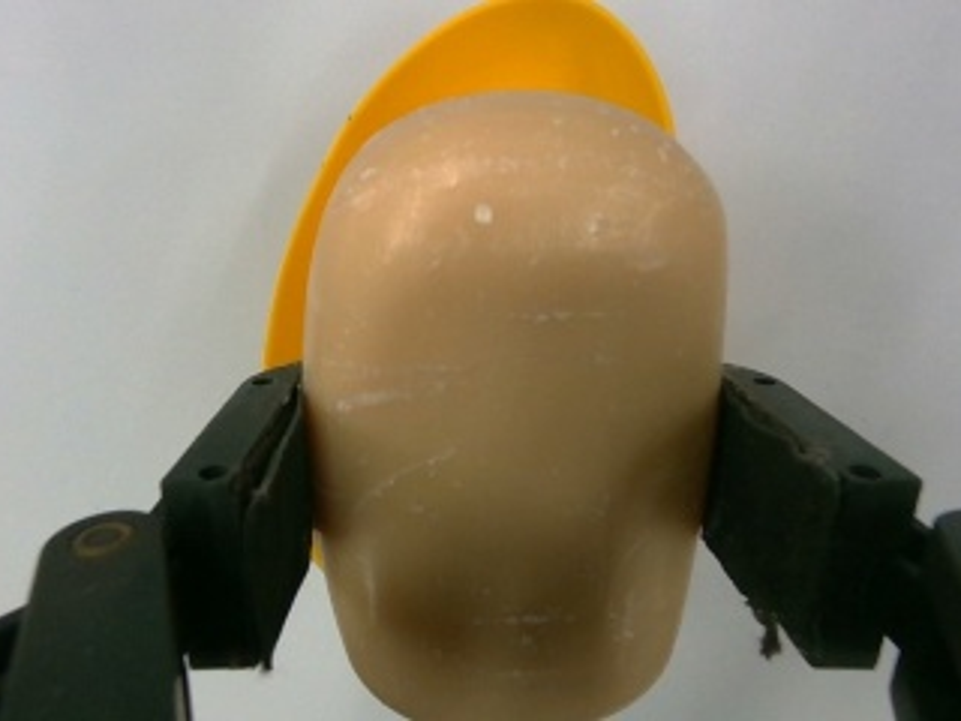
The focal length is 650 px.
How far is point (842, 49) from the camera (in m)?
0.17
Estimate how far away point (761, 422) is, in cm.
8.3
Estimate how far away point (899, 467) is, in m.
0.07
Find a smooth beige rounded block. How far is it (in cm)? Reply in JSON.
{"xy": [512, 340], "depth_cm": 7.6}
